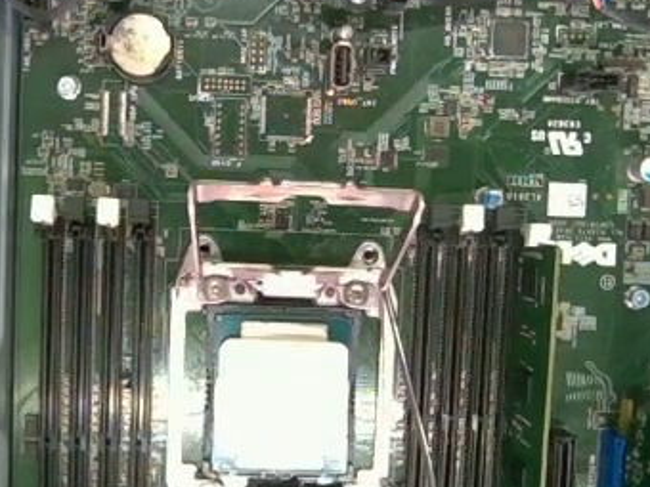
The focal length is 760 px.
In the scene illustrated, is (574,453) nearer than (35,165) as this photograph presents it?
No

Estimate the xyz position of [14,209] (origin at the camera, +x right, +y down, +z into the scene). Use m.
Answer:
(-0.105, -0.012, 0.248)

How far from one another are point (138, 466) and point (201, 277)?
7.0 centimetres

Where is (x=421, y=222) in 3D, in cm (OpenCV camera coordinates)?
(3.2, -0.7, 26.1)

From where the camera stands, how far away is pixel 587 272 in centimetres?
27.0

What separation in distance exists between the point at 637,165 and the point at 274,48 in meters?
0.131

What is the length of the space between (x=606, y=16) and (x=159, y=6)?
0.152m

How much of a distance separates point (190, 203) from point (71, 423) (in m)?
0.085

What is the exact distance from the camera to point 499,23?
10.25 inches

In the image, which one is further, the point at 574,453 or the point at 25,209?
the point at 574,453

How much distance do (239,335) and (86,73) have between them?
10.2cm

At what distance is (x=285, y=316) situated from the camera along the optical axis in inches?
10.02

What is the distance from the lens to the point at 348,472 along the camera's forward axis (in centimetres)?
26.1

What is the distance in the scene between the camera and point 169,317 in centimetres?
25.5

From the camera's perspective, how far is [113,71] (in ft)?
0.813

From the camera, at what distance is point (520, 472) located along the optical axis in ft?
0.832

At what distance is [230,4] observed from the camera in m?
0.250

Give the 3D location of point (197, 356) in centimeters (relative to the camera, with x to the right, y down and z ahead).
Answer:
(-4.4, 3.8, 25.6)

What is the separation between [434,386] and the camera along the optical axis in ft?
0.873

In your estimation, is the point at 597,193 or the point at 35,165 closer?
the point at 35,165

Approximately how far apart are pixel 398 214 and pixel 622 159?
0.080 m
